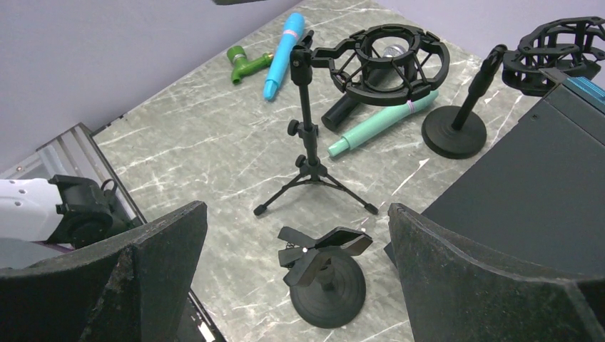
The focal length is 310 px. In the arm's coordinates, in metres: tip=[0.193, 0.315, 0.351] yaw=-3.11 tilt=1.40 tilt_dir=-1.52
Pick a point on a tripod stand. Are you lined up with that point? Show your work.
Tripod stand: at (312, 169)
Spot straight below the gripper: (317, 269)
Error right in the image ≈ -0.018 m
Error up in the image ≈ 0.182 m
Image right, in the arm's axes = (cos(yaw), sin(yaw)) = (cos(-3.11), sin(-3.11)) = (-1.000, -0.032)
Image up, in the arm's axes = (-sin(yaw), cos(yaw)) = (0.032, -1.000)
Move = error right × image right + error up × image up = -0.018 × (-1.000, -0.032) + 0.182 × (0.032, -1.000) = (0.024, -0.181) m
Target = tip + move = (0.193, 0.315) + (0.024, -0.181) = (0.217, 0.134) m
Distance to move = √(0.024² + (-0.181)²) = 0.183 m
Lined up (within 0.02 m)? 0.183 ≥ 0.02, so no
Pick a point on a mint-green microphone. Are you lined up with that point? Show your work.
Mint-green microphone: at (392, 114)
Spot straight below the gripper: (317, 269)
Error right in the image ≈ 0.122 m
Error up in the image ≈ 0.306 m
Image right, in the arm's axes = (cos(yaw), sin(yaw)) = (cos(-3.11), sin(-3.11)) = (-1.000, -0.032)
Image up, in the arm's axes = (-sin(yaw), cos(yaw)) = (0.032, -1.000)
Move = error right × image right + error up × image up = 0.122 × (-1.000, -0.032) + 0.306 × (0.032, -1.000) = (-0.112, -0.310) m
Target = tip + move = (0.193, 0.315) + (-0.112, -0.310) = (0.081, 0.005) m
Distance to move = √((-0.112)² + (-0.310)²) = 0.330 m
Lined up (within 0.02 m)? 0.330 ≥ 0.02, so no
